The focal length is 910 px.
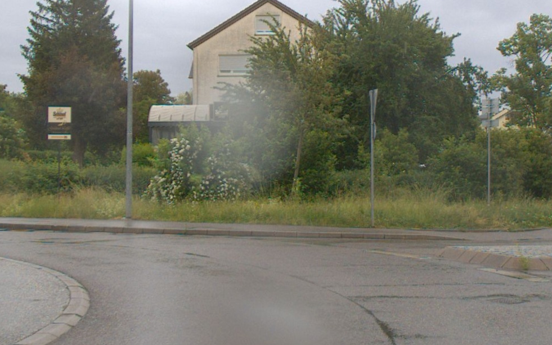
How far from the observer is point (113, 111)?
5502 cm

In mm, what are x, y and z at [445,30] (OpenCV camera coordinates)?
(6865, -5493, 36544)

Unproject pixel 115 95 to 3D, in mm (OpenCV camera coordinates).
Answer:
(-9933, -4496, 56318)

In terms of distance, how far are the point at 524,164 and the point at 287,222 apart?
11.1 metres

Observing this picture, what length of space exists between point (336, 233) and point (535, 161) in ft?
40.6

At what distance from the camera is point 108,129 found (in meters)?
54.3

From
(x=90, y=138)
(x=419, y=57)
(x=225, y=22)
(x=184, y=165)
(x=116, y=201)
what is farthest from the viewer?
(x=225, y=22)

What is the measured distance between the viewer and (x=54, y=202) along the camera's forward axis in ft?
81.3

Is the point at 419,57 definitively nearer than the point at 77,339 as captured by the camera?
No

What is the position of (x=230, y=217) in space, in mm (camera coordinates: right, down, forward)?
(-1110, 1046, 22379)

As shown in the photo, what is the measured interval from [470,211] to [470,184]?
15.9ft

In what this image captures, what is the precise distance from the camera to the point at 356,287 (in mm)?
10553

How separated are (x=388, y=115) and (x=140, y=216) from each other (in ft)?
48.7

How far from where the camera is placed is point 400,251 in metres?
15.6

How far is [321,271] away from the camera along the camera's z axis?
1228 cm

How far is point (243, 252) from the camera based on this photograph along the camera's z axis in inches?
588

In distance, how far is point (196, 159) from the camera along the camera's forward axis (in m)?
26.5

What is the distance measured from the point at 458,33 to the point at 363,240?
2000 centimetres

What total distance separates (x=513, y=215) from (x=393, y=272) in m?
13.7

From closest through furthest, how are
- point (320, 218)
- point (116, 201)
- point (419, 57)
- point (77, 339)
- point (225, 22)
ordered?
point (77, 339) < point (320, 218) < point (116, 201) < point (419, 57) < point (225, 22)

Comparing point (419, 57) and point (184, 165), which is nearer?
point (184, 165)

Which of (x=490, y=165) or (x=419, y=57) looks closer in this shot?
(x=490, y=165)

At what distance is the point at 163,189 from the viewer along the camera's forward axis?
25877 mm
